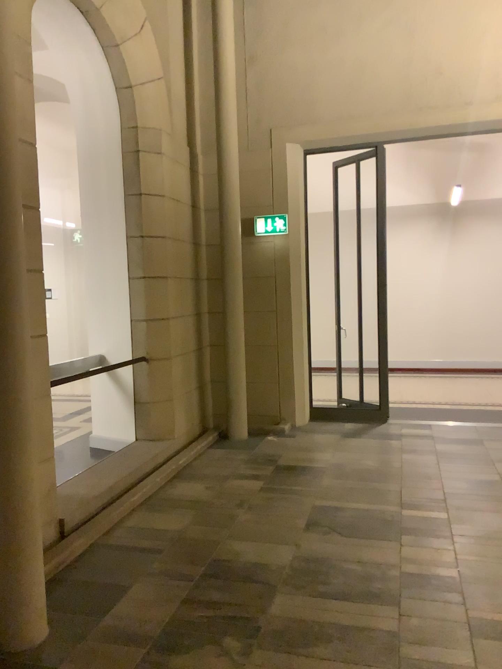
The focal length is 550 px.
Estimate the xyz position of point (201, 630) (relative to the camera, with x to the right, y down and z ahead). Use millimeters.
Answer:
(-220, 1370, 2506)

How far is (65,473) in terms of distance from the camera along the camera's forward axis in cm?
453

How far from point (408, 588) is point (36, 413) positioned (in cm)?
201

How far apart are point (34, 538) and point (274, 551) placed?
1.41 m

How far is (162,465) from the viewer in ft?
15.6

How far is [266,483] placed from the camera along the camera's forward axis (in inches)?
172

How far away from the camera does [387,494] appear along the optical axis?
159 inches

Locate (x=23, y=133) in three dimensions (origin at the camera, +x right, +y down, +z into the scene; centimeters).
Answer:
(-98, -84, 240)

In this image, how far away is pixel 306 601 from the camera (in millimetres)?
2709

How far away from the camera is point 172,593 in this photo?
2820mm

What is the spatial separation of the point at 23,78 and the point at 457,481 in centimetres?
388

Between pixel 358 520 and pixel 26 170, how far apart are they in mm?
2843

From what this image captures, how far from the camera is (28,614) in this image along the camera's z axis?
7.98 feet

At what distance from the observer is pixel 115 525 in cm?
363

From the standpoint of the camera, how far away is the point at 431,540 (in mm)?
3295

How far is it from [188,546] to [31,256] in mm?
1963

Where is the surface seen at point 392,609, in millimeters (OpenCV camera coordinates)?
(675, 1337, 2627)
